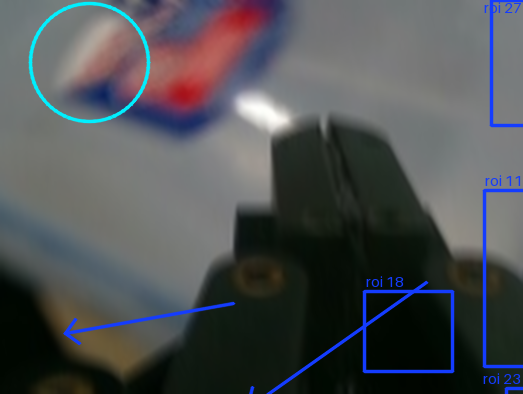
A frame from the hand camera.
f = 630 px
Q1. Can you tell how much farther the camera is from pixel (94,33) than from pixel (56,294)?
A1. 6 centimeters.

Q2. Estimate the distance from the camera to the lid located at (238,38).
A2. 26 centimeters.

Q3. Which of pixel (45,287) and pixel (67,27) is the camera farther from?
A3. Pixel (67,27).

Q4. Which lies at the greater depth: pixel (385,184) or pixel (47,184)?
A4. Pixel (47,184).

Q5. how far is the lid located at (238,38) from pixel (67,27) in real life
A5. 8 centimeters.

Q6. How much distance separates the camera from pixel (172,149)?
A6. 23 centimeters.

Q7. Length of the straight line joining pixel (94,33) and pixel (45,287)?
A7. 12 centimeters.

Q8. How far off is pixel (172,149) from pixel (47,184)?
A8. 5 centimeters.

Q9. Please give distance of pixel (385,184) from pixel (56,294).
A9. 16 centimeters.

